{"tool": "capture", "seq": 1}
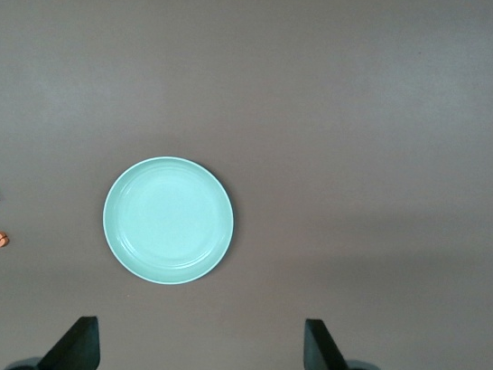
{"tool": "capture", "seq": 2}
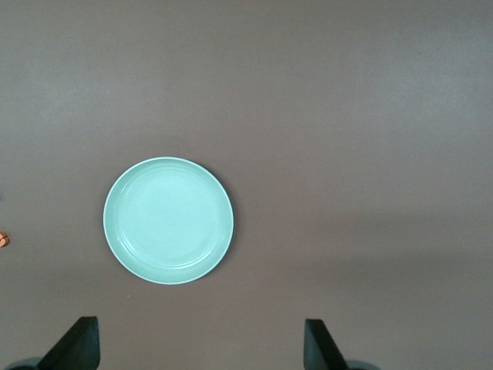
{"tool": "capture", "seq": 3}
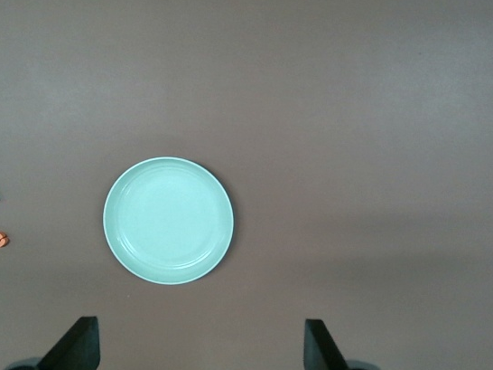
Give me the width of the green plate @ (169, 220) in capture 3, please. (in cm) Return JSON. {"answer_cm": 20.0}
